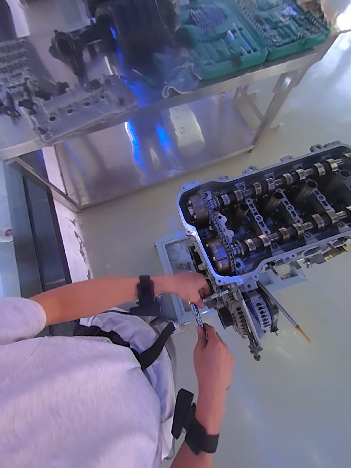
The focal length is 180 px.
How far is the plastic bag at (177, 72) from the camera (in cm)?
86.8
